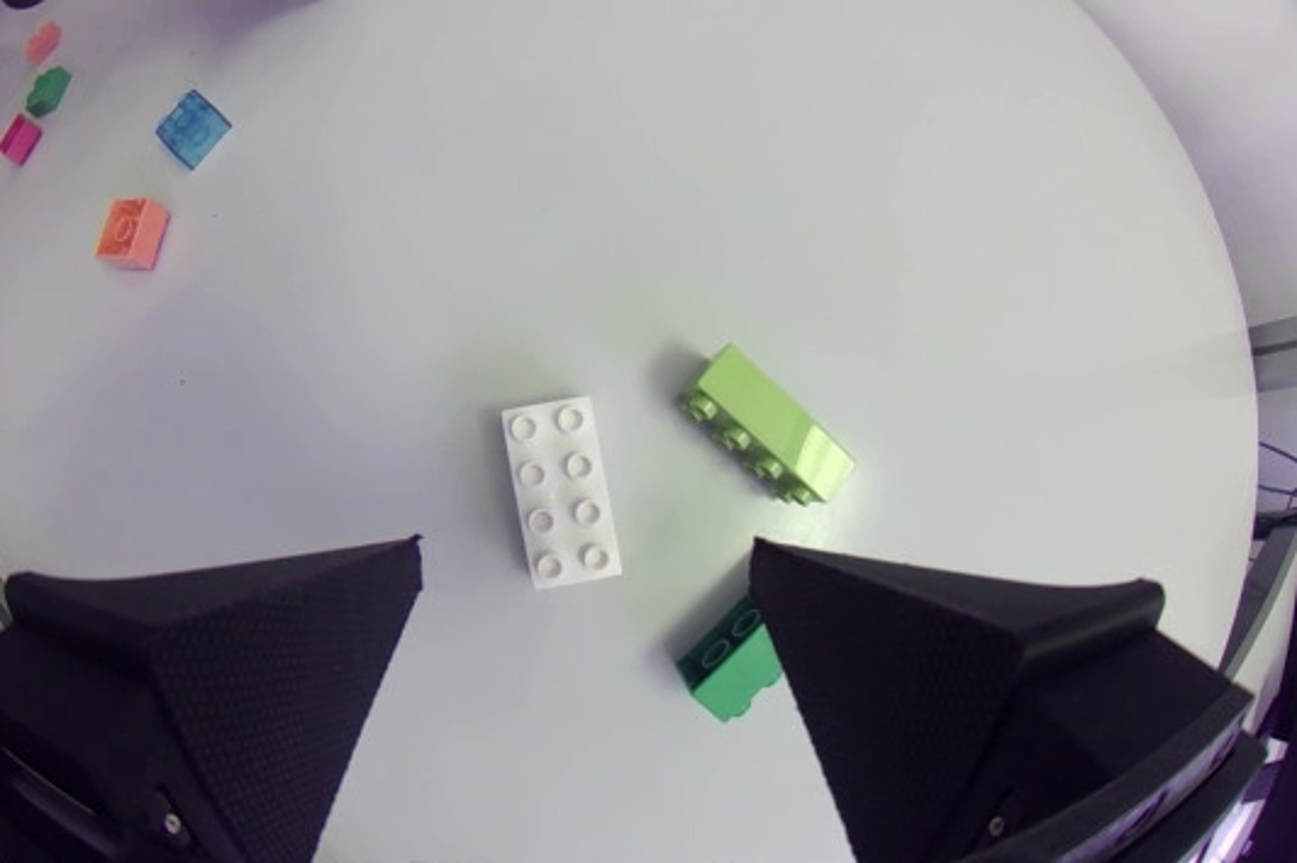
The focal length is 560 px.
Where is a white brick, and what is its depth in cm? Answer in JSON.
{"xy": [569, 491], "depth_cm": 18.7}
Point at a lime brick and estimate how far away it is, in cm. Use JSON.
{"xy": [769, 422], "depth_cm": 18.0}
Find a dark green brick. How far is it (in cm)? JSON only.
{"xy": [727, 664], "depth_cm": 17.1}
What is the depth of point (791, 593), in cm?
9.8
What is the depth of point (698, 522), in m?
0.206
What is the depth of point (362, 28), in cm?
22.2
